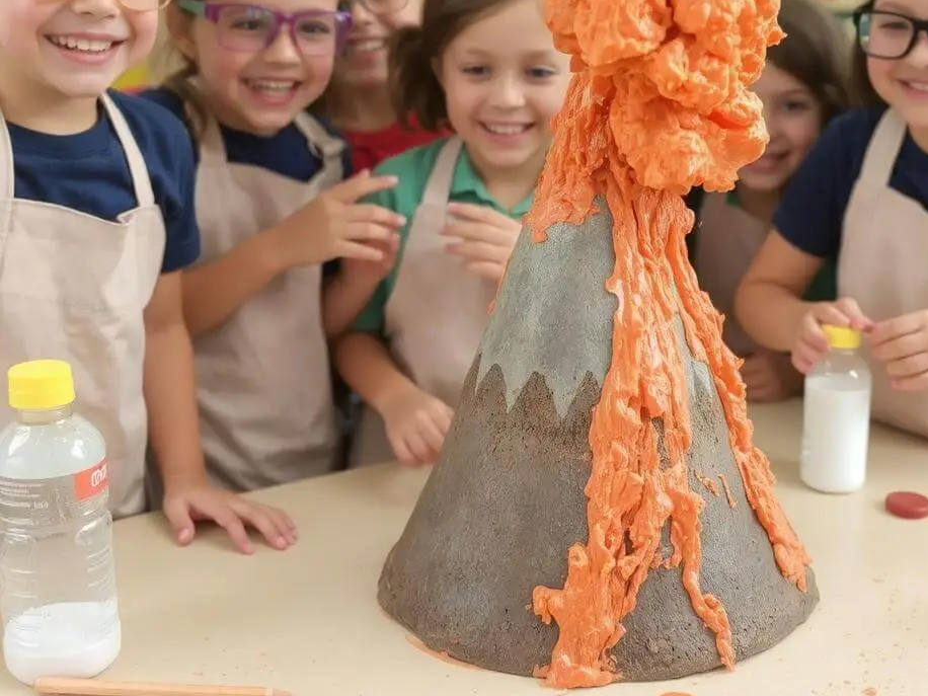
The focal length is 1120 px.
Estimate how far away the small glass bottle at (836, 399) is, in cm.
121.1
